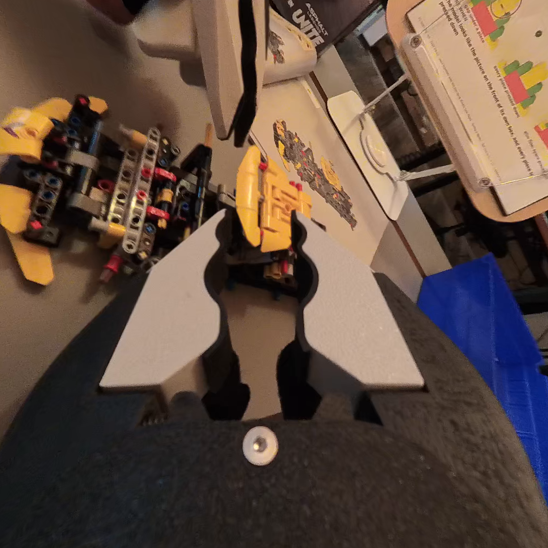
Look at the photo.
Between point <456, 371> and point <58, 95>, which is further from where the shot was taken?
point <58, 95>
Between point <271, 400> and point <426, 374>, which is further from where the shot was taken?
point <271, 400>
Between point <172, 34> and point <189, 111>, which is further from where the shot was taken?
point <189, 111>
Distance of point <216, 378> from camera < 0.041 m? Write 1 for yes and 0 for no.
0
